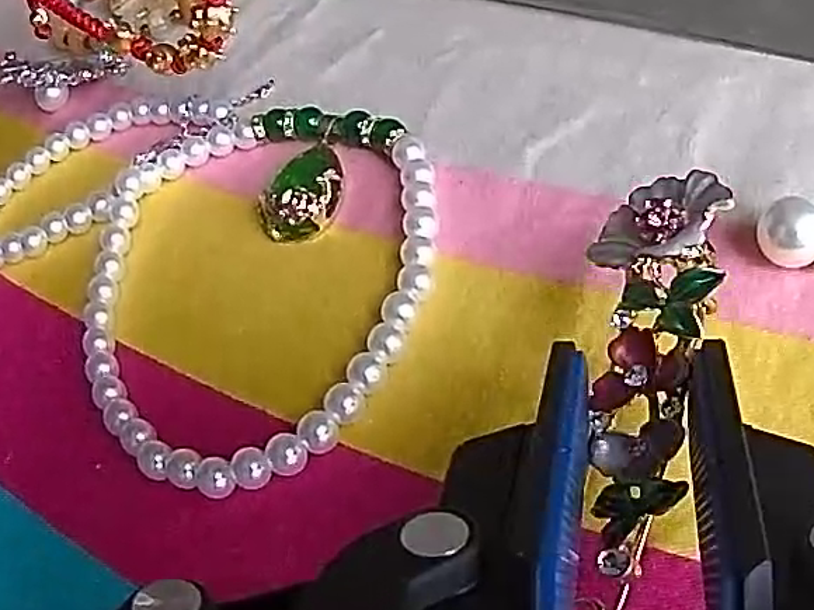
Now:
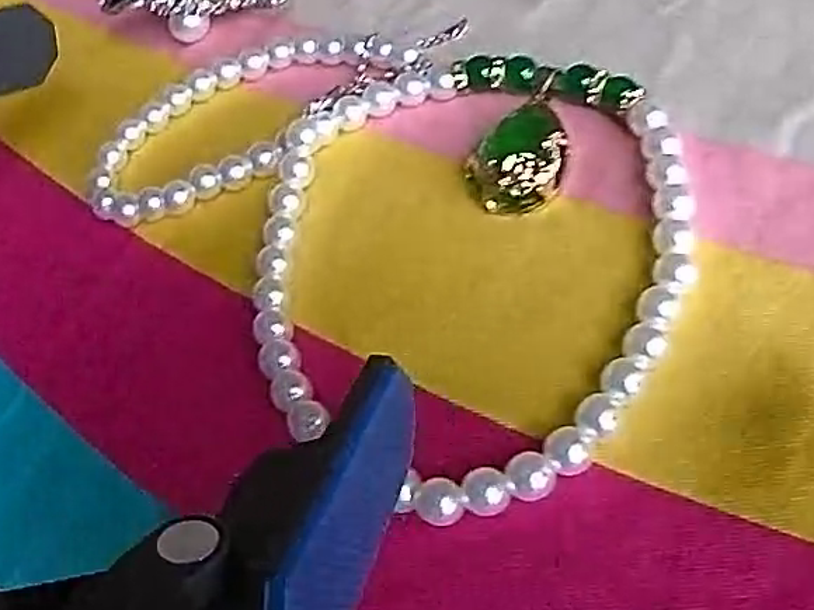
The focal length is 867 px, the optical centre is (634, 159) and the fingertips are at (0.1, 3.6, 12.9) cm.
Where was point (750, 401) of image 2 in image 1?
[474, 388]
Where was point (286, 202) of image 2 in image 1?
[113, 239]
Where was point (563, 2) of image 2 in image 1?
[355, 58]
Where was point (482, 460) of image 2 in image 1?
[247, 442]
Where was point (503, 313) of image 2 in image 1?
[277, 322]
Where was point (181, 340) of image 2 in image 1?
[30, 358]
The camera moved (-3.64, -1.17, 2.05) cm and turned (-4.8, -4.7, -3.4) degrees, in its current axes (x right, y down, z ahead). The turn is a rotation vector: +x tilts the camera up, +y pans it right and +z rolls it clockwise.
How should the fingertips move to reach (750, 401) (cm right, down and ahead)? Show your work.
Match in image 1: (474, 388)
Lens distortion: small
Without the rotation = (474, 388) rotated by (4.8, 4.7, 3.4) degrees = (538, 302)
Shift in x = 538 − 750 = -212 px
Pixels from centre = 538 − 634 = -96 px
Depth = (focal length × move right − pixels from centre × move ahead) / shift = (867 × (-3.64) − (-96) × 2.05) / (-212) = (-3155.88 − (-196.8)) / (-212) = -2959.08 / (-212) = 14.0 cm
Right of the camera ≈ 1.9 cm
Down from the camera ≈ 4.1 cm
Offset = (right, down, depth) − fingertips = (1.9, 4.1, 14.0) − (0.1, 3.6, 12.9) = (1.8, 0.5, 1.1) cm
Between the fingers? maybe
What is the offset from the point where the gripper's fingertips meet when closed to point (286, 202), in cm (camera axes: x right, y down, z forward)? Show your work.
Match in image 1: (113, 239)
Lens distortion: too large to triangulate
Estimated depth ≈ 16.3 cm
Right of the camera ≈ -6.9 cm
Down from the camera ≈ 0.9 cm
Offset = (right, down, depth) − fingertips = (-6.9, 0.9, 16.3) − (0.1, 3.6, 12.9) = (-7.0, -2.7, 3.4) cm
Between the fingers? no
